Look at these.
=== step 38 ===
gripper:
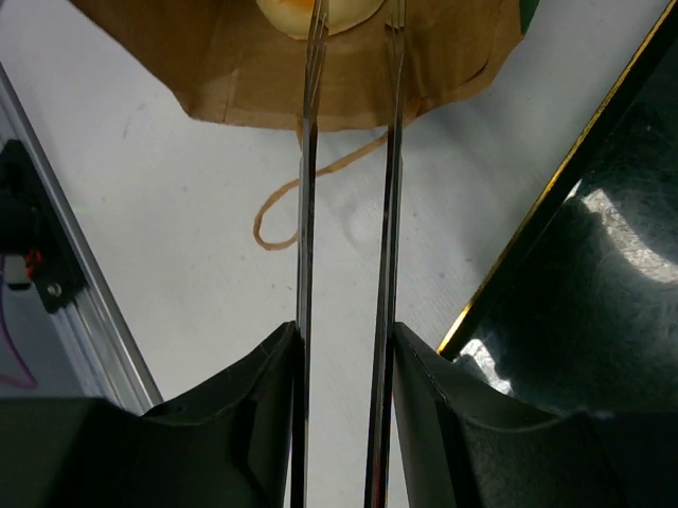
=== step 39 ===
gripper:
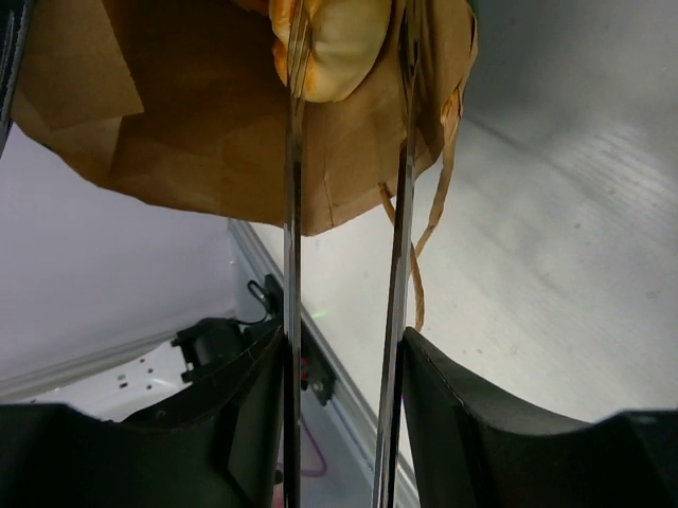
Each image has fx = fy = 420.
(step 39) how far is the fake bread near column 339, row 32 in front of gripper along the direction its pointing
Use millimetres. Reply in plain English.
Roughly 105 mm.

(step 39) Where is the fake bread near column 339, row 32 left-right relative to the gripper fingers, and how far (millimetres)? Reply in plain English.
Just about 2 mm left.

